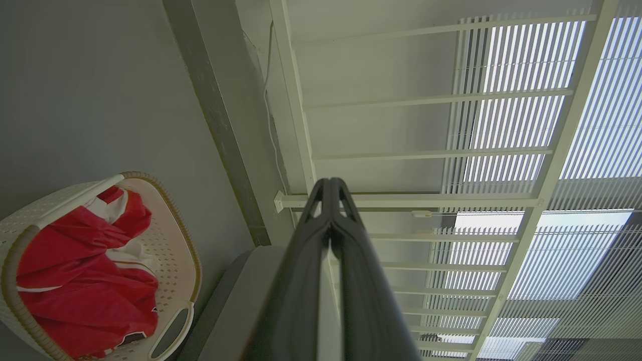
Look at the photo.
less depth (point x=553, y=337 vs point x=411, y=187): point x=411, y=187
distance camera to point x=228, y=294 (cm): 63.2
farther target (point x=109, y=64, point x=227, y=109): point x=227, y=109
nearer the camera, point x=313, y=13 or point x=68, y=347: point x=68, y=347
